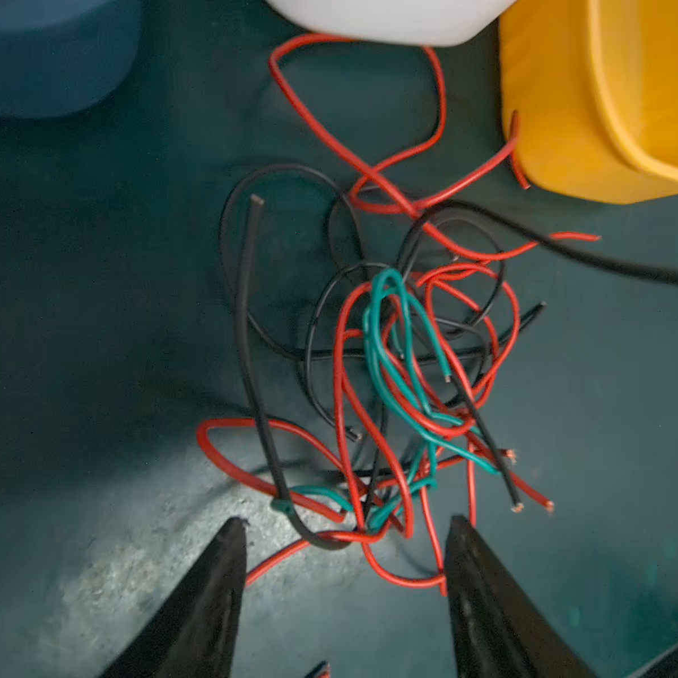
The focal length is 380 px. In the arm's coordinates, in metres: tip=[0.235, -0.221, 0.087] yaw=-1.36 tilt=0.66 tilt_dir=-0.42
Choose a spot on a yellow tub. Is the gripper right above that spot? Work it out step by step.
Yellow tub: pixel (634, 88)
Going straight down, the gripper lands at: (261, 461)
Gap right in the picture ≈ 0.275 m
Gap up in the picture ≈ 0.228 m
Picture right, in the arm's axes = (cos(yaw), sin(yaw)) = (cos(-1.36), sin(-1.36)) = (0.209, -0.978)
Picture up, in the arm's axes = (-sin(yaw), cos(yaw)) = (0.978, 0.209)
Move = gap right * picture right + gap up * picture up = 0.275 * (0.209, -0.978) + 0.228 * (0.978, 0.209) = (0.280, -0.221) m
New position = tip + move = (0.235, -0.221) + (0.280, -0.221) = (0.515, -0.442) m
Distance to move = sqrt(0.280^2 + (-0.221)^2) = 0.357 m
Lined up (within 0.02 m)? 0.357 >= 0.02, so no
